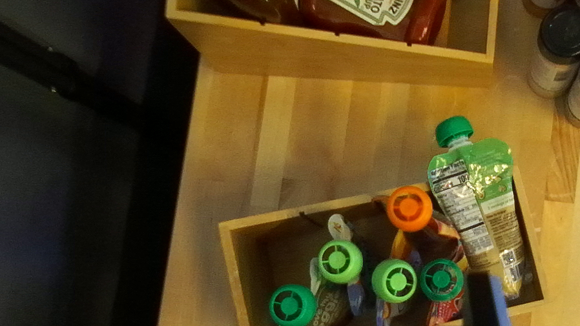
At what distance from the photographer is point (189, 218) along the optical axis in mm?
694

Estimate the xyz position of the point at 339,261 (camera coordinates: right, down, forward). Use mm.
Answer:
(35, 70, 487)

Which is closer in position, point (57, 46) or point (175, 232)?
point (175, 232)

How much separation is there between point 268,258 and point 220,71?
7.80 inches

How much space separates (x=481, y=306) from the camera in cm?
12.5

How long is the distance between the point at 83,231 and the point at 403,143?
391 mm

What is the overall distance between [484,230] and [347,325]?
141 millimetres

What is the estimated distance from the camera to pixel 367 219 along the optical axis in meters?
0.59

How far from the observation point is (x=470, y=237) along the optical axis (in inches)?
21.89

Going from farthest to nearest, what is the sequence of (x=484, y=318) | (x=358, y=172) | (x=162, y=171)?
1. (x=162, y=171)
2. (x=358, y=172)
3. (x=484, y=318)

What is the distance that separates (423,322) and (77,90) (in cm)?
47.3

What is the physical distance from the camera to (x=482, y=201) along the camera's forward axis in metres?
0.56

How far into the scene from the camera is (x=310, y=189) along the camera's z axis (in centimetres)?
67.2

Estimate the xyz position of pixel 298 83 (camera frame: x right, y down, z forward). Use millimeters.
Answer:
(11, -77, 698)

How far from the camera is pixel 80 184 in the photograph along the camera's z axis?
81.8 centimetres

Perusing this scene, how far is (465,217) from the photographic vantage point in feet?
1.83

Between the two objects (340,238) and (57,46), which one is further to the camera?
(57,46)

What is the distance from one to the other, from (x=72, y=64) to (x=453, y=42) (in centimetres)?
41.0

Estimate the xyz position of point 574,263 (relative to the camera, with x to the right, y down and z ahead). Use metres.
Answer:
(0.263, 0.091, 0.596)

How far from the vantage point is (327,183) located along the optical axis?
67.0cm

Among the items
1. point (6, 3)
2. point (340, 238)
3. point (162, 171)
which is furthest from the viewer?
point (162, 171)

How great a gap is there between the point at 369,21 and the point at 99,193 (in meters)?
0.41

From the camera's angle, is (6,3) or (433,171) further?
(6,3)
